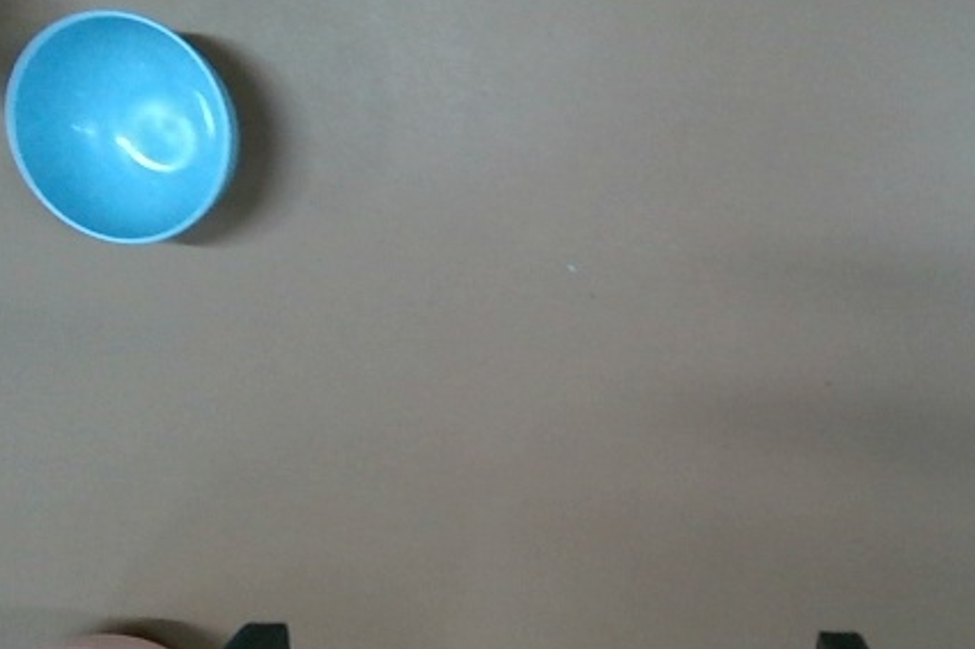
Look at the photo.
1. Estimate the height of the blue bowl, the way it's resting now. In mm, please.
It's 49 millimeters tall.
